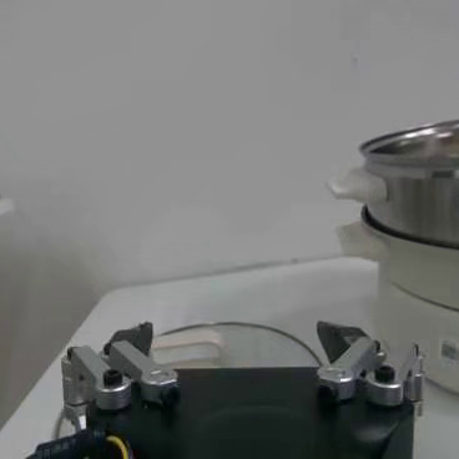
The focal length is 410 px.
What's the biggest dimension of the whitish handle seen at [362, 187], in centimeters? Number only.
5.5
